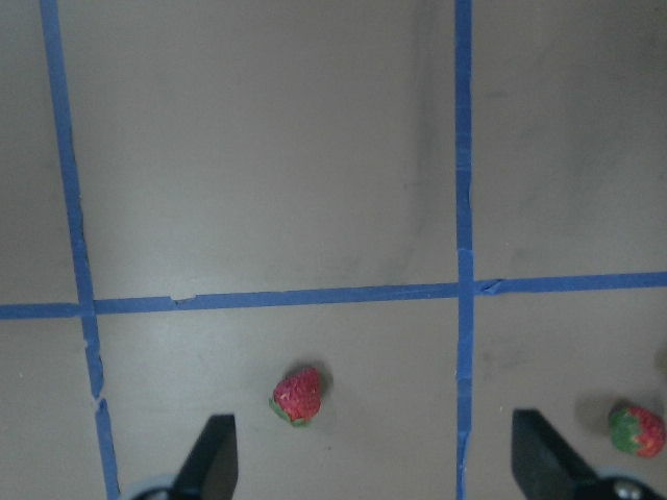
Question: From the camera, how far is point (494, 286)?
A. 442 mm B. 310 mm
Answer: B. 310 mm

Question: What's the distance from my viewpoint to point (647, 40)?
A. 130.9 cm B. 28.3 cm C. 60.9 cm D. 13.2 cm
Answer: B. 28.3 cm

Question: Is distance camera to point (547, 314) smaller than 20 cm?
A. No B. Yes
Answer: A. No

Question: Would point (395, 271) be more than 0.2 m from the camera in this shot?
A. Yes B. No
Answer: A. Yes

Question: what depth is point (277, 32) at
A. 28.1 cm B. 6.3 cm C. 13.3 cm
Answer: A. 28.1 cm

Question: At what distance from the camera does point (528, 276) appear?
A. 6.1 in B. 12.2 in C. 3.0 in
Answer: B. 12.2 in

